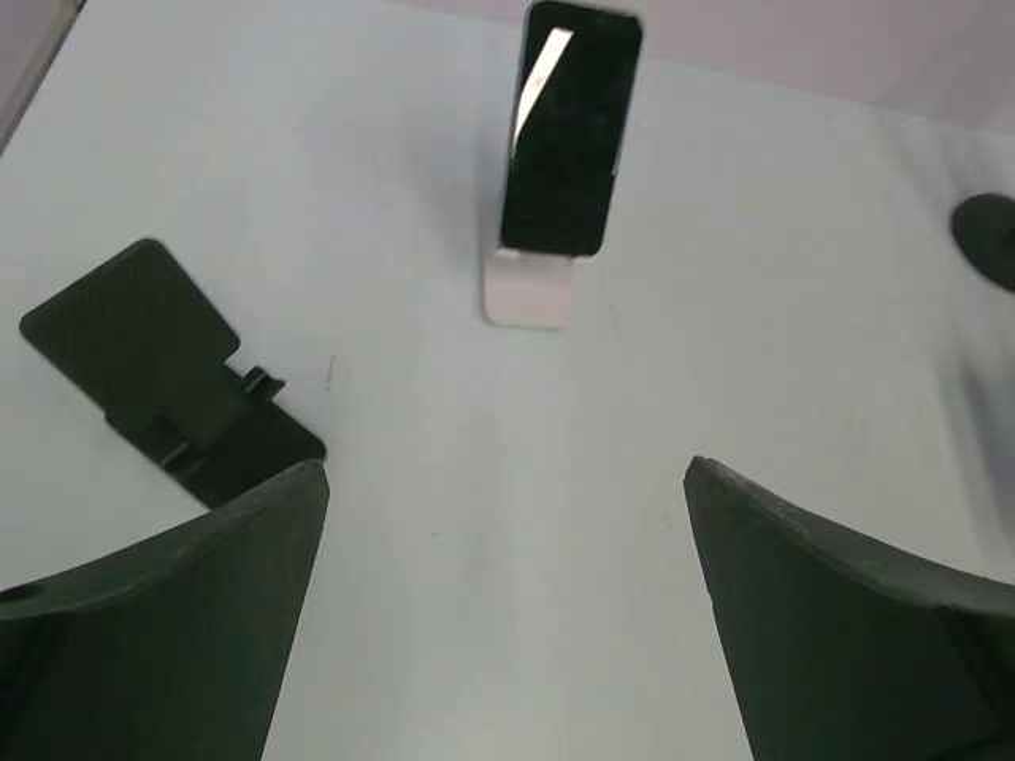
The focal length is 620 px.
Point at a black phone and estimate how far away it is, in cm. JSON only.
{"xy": [579, 48], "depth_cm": 36.0}
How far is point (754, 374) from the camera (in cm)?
47.9
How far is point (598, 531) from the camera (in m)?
0.40
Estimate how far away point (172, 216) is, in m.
0.43
